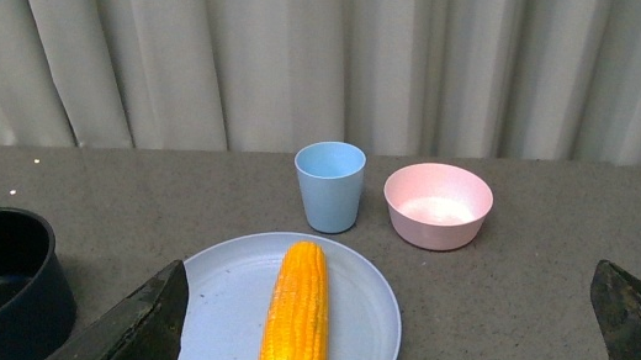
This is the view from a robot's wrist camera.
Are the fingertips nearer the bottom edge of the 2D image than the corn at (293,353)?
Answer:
no
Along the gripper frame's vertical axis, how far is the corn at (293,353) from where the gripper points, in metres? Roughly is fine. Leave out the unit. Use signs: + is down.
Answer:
0.23
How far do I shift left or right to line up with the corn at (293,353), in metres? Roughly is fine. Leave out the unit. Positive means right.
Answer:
-0.04
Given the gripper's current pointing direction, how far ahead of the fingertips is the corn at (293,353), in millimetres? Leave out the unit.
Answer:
164
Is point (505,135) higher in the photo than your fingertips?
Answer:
yes
